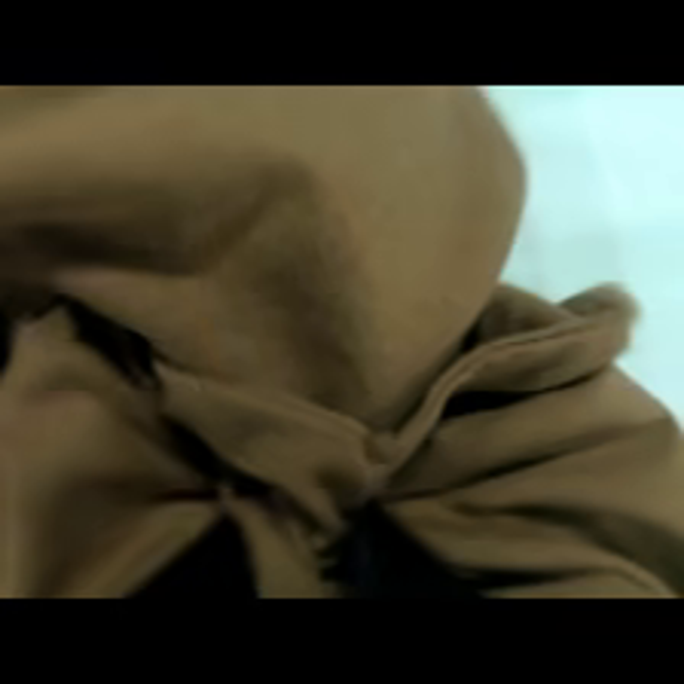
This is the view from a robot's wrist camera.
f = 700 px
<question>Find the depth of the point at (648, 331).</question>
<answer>About 9.2 in.</answer>
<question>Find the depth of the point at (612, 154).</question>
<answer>About 9.2 in.</answer>
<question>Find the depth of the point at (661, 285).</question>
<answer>About 9.2 in.</answer>
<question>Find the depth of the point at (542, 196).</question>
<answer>About 9.1 in.</answer>
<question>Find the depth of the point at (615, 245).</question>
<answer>About 9.2 in.</answer>
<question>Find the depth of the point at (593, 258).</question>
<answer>About 9.2 in.</answer>
